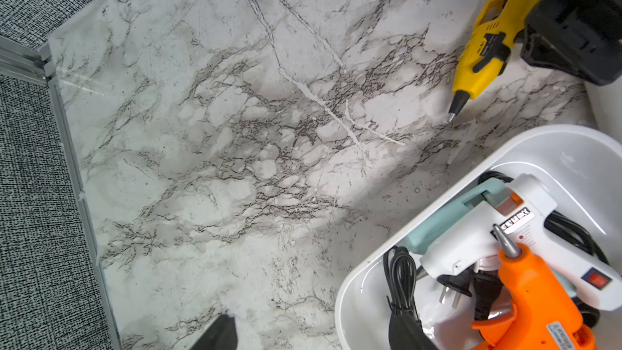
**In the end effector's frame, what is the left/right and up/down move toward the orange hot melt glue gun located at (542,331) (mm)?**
Move 167 mm to the right and 83 mm down.

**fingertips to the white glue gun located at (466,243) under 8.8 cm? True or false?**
False.

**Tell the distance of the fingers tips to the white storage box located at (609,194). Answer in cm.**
About 25.3 cm.

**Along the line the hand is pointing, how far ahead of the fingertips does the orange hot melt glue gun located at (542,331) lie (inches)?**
About 2.2 in, forward only.

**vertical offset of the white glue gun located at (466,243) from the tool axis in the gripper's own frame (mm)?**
In the gripper's own frame, the vertical correction needed to align with the white glue gun located at (466,243) is 41 mm down.

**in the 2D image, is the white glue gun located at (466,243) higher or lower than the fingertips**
The white glue gun located at (466,243) is higher in the 2D image.

